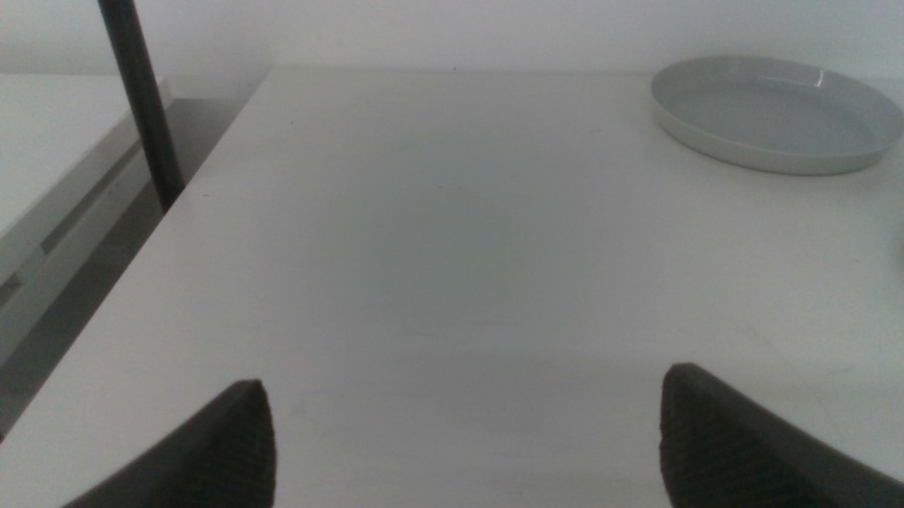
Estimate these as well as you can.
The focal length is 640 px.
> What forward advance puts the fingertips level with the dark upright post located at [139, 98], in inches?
Something like 11.9 inches.
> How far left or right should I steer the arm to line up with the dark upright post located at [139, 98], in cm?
For the dark upright post located at [139, 98]: 19.3 centimeters to the left.
